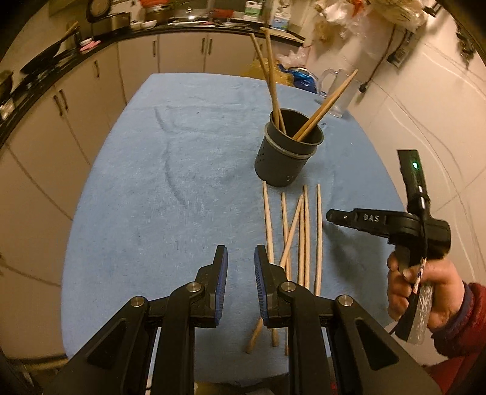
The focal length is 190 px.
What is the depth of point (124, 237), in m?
0.208
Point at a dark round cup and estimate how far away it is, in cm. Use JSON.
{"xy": [282, 156], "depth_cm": 24.4}
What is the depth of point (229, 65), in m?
1.148
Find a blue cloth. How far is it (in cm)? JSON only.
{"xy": [172, 188], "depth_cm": 25.9}
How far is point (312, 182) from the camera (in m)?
0.321
